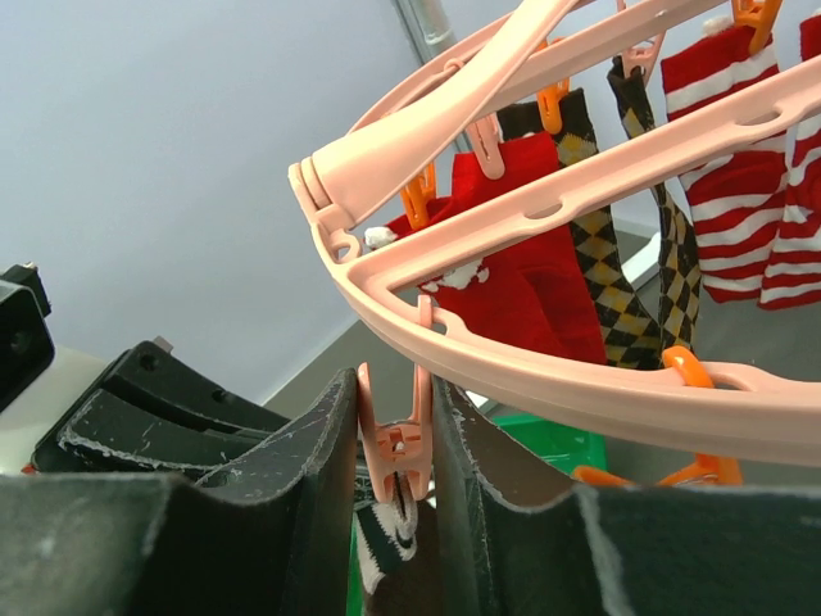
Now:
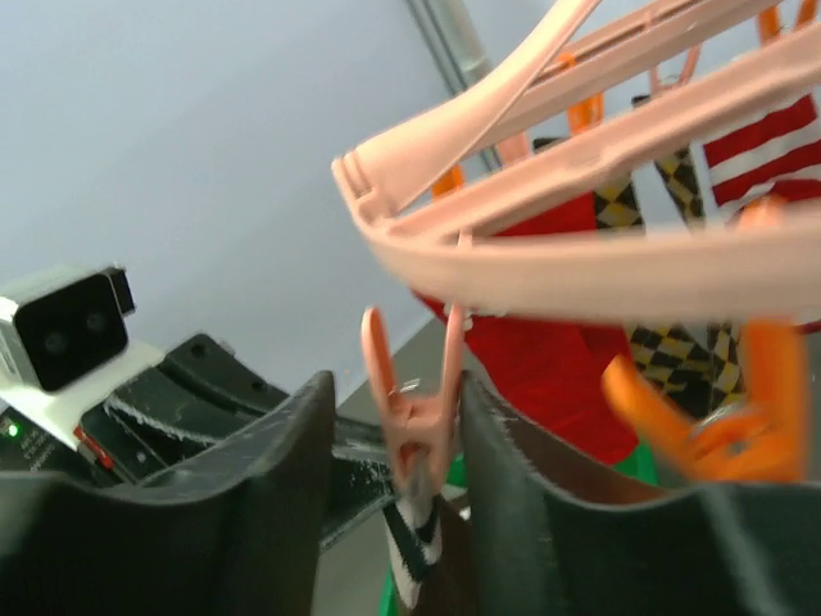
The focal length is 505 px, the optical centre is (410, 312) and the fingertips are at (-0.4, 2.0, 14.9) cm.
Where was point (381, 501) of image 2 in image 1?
[360, 504]
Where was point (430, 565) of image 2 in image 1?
[403, 561]
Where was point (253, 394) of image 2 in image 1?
[217, 407]
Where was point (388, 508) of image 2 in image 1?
[361, 511]
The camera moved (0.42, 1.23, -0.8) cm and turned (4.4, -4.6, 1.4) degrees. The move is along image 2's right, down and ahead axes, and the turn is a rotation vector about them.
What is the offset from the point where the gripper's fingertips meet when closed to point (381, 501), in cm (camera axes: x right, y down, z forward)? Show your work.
Same point in image 1: (360, 504)
Lens distortion: small
With the camera's turn undone = (360, 504) rotated by (-4.4, 4.6, -1.4) degrees = (405, 550)
Shift in y = 550 − 501 = 49 px
Pixels from centre = 550 − 312 = 238 px
Depth = (focal length × move down − pixels from centre × move ahead) / shift = (505 × 1.23 − 238 × (-0.8)) / 49 = (621.15 − (-190.4)) / 49 = 811.55 / 49 = 16.6 cm
Right of the camera = (x − centre x) × depth / focal length = (381 − 410) × 16.6 / 505 = -1.0 cm
Down from the camera = (y − centre y) × depth / focal length = (501 − 312) × 16.6 / 505 = 6.2 cm
From the fingertips = (right, down, depth) − fingertips = (-1.0, 6.2, 16.6) − (-0.4, 2.0, 14.9) = (-0.6, 4.2, 1.7) cm
Between the fingers? no
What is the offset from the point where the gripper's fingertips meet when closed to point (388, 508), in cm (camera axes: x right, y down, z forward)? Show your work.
Same point in image 1: (361, 511)
Lens distortion: small
With the camera's turn undone = (361, 511) rotated by (-4.4, 4.6, -1.4) degrees = (406, 557)
Shift in y = 557 − 508 = 49 px
Pixels from centre = 557 − 312 = 245 px
Depth = (focal length × move down − pixels from centre × move ahead) / shift = (505 × 1.23 − 245 × (-0.8)) / 49 = (621.15 − (-196)) / 49 = 817.15 / 49 = 16.7 cm
Right of the camera = (x − centre x) × depth / focal length = (388 − 410) × 16.7 / 505 = -0.7 cm
Down from the camera = (y − centre y) × depth / focal length = (508 − 312) × 16.7 / 505 = 6.5 cm
From the fingertips = (right, down, depth) − fingertips = (-0.7, 6.5, 16.7) − (-0.4, 2.0, 14.9) = (-0.3, 4.5, 1.8) cm
Between the fingers? no
